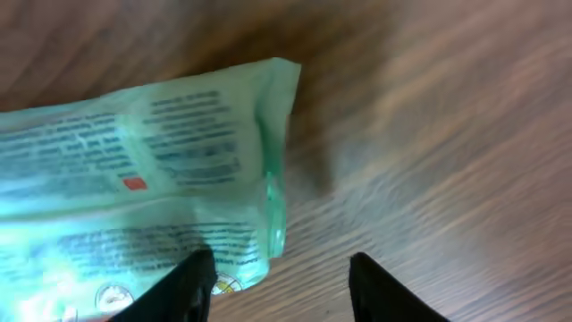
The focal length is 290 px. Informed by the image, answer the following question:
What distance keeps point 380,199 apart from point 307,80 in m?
0.055

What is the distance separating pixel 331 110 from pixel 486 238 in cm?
9.3

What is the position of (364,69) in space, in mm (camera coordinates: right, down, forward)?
(26, -29, 93)

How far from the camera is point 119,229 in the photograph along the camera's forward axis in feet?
0.293

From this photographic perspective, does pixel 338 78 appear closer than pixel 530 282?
Yes

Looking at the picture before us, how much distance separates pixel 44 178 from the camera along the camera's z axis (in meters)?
0.084

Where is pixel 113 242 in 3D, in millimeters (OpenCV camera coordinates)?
(-53, 26, 90)

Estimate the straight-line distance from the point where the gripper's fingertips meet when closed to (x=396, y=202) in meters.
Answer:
0.053

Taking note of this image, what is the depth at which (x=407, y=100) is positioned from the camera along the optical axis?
0.320 ft

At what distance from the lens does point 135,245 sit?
0.297 feet

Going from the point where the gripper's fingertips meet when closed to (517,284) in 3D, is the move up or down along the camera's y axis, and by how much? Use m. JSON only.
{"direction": "down", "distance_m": 0.026}

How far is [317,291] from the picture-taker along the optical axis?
0.135m

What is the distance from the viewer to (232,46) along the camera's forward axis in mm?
88

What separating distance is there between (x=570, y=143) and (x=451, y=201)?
0.152 feet

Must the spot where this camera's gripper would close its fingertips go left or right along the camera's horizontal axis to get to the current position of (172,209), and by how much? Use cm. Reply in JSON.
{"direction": "left", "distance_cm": 3.3}

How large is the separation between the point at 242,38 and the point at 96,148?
53mm

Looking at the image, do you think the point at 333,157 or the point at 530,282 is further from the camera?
the point at 530,282

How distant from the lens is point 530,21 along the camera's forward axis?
0.089 meters

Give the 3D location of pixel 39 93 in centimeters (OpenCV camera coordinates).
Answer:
(-7.8, -2.1, 9.2)

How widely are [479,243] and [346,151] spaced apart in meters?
0.079

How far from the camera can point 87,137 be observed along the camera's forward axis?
8.1cm

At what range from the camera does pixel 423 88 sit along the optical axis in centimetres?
9.6

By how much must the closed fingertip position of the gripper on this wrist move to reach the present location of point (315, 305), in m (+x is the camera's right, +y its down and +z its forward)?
(0.016, 0.035, 0.045)

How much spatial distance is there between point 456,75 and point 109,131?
10.8 cm
